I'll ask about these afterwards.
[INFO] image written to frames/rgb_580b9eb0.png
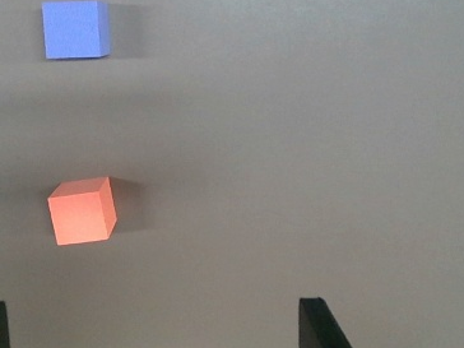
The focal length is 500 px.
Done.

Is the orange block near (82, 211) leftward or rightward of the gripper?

Left.

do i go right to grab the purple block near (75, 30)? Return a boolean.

False

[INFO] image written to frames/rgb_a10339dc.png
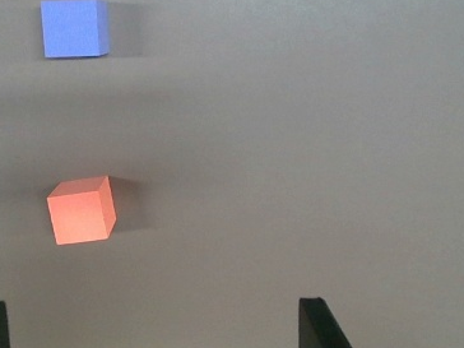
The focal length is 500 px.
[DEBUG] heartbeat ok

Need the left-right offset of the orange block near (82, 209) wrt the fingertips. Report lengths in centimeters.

10.6 centimeters left.

